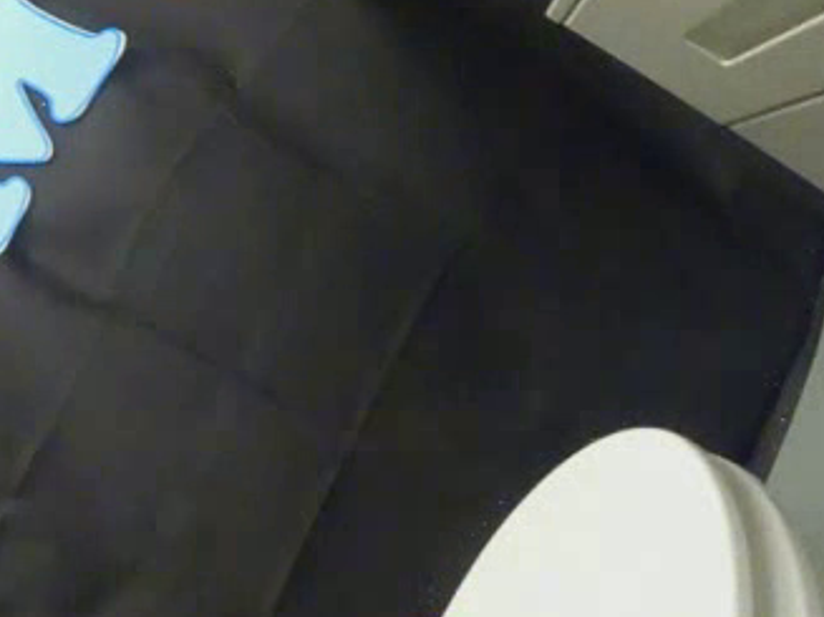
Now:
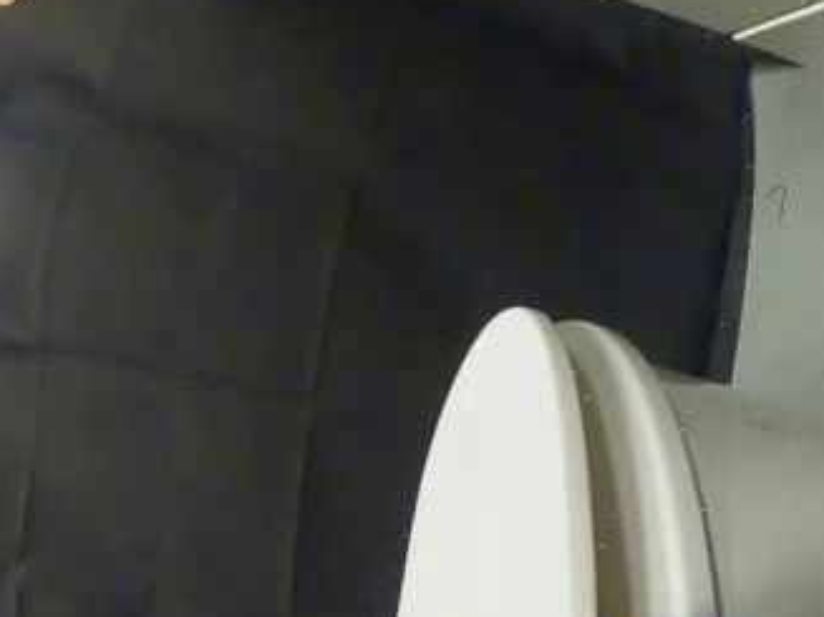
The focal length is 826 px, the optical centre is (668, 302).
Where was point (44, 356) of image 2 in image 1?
[108, 316]
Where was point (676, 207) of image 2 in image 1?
[742, 341]
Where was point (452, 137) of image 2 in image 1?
[558, 226]
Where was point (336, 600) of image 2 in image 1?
out of view
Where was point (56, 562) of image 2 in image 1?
[43, 512]
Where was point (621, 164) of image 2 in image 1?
[703, 290]
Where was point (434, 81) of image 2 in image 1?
[557, 170]
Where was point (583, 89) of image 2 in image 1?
[690, 211]
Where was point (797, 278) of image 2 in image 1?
out of view
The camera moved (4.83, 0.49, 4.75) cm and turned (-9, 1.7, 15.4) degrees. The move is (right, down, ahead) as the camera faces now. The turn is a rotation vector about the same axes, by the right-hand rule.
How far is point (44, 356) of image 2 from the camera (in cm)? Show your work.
Match in image 1: (108, 316)
Lens distortion: too large to triangulate
Depth ≈ 81.5 cm
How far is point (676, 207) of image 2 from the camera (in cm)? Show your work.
Match in image 1: (742, 341)
Lens distortion: too large to triangulate
Depth ≈ 113.6 cm
